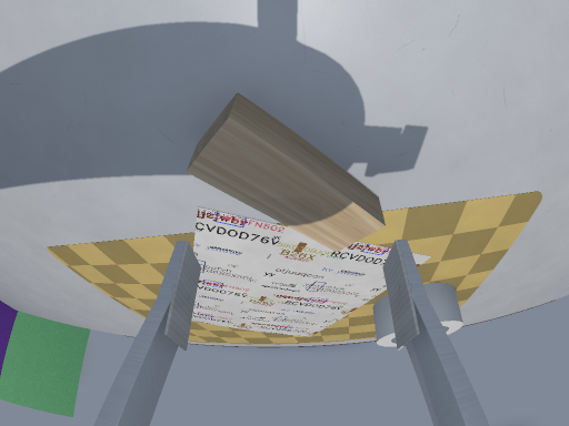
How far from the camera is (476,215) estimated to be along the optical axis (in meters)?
0.191

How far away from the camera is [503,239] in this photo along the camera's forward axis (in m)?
0.218

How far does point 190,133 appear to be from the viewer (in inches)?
5.64

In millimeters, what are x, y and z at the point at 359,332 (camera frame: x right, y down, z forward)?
(128, 204, 442)

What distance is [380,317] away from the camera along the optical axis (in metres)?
0.308

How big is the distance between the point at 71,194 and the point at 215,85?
0.521ft

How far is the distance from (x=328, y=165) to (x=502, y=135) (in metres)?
0.113

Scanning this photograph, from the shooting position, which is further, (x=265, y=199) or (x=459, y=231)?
(x=459, y=231)

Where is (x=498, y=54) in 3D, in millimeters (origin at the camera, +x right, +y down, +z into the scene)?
(105, -78, 95)

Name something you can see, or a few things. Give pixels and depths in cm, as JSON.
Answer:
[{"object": "block", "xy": [283, 176], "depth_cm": 13.6}]

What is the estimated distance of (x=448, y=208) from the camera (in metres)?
0.185

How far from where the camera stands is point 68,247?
0.253 m

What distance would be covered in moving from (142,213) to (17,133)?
0.396ft

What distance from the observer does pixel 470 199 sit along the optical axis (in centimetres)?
17.7

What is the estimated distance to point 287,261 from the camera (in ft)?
0.809

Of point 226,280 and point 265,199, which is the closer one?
point 265,199

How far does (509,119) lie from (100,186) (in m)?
0.274

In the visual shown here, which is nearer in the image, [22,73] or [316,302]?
[22,73]
